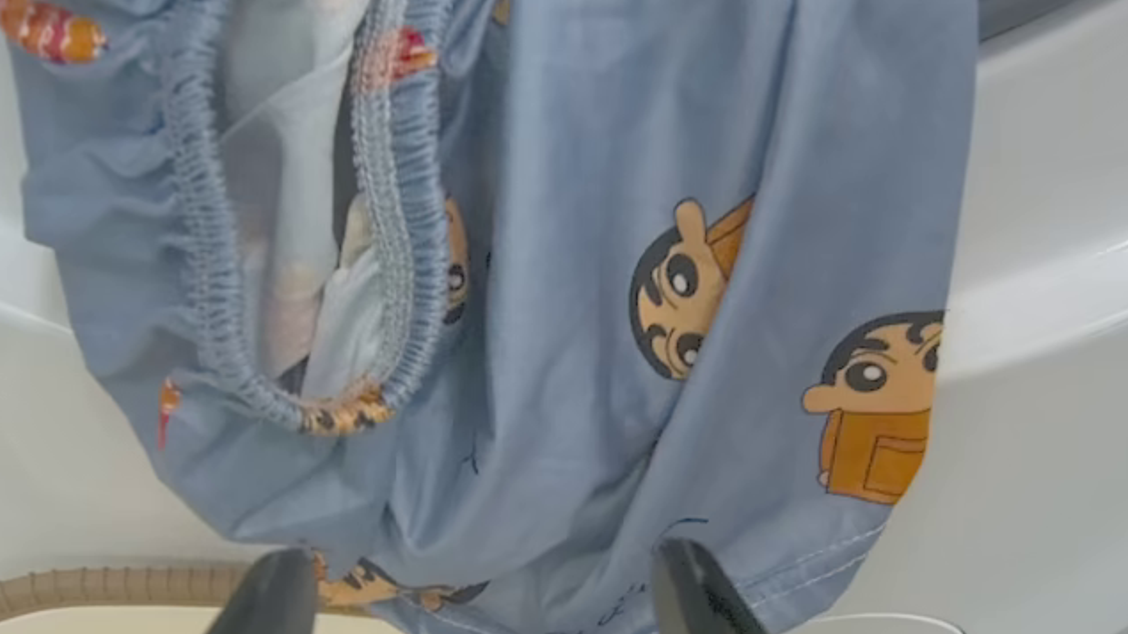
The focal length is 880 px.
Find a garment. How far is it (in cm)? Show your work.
Position in the image: (617, 155)
Endpoints: (32, 237), (953, 237)
Apparent span = 953 − 32 = 921 px
Actual span ≈ 17.8 cm
Depth = focal length × actual span ÷ apparent span = 880 × 17.8 ÷ 921 = 17.0 cm
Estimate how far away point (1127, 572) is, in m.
0.325
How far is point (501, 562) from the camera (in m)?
0.205
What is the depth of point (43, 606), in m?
0.279
